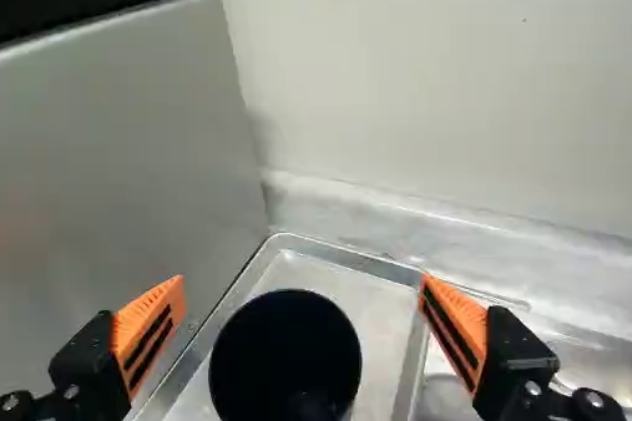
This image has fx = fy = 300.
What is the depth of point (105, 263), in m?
0.21
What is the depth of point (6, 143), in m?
0.15
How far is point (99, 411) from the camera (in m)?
0.10
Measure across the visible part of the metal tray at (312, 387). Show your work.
Physical size ≈ 24.0 cm
Endpoints: (179, 360), (410, 408)
Size in the image = sqrt((410 - 179)^2 + (408 - 360)^2) = 236 px
